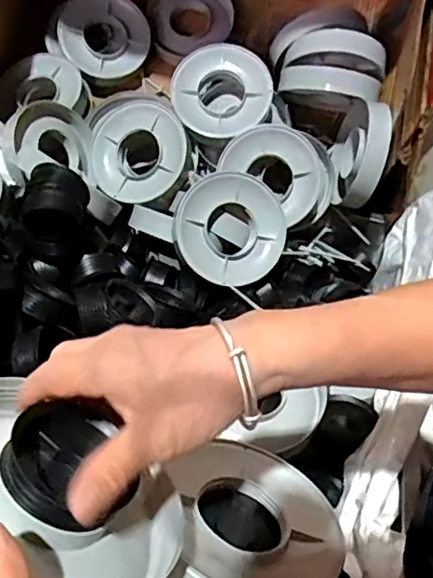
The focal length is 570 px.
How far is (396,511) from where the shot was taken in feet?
1.92

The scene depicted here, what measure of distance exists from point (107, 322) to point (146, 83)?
2.006 feet

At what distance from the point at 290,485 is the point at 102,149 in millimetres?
654

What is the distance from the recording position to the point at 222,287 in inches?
31.20

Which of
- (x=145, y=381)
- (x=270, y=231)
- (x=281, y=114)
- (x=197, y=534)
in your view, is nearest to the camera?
(x=145, y=381)

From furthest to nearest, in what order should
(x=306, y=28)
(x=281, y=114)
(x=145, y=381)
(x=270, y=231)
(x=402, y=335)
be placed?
(x=281, y=114) → (x=306, y=28) → (x=270, y=231) → (x=402, y=335) → (x=145, y=381)

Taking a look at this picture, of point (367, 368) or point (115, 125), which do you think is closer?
point (367, 368)

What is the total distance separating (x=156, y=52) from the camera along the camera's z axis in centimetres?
108.2

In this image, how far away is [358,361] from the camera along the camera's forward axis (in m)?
0.30

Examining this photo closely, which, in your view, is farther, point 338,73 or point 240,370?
point 338,73

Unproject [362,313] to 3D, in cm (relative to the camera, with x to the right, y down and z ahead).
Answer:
(7.7, 1.3, 30.4)

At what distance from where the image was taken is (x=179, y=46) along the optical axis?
1080 millimetres

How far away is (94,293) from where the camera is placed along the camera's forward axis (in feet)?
2.16

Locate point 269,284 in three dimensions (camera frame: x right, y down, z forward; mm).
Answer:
(78, -6, 839)

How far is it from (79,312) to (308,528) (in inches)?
13.29

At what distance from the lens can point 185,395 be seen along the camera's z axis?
10.82 inches

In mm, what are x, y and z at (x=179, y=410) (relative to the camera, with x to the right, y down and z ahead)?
(-18, 59, 274)

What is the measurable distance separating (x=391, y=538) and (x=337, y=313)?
1.226 feet

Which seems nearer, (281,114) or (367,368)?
(367,368)

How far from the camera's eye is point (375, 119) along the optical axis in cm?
88.1

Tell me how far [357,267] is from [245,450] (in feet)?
1.75

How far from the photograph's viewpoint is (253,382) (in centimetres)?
28.4

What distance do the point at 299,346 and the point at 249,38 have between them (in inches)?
40.80
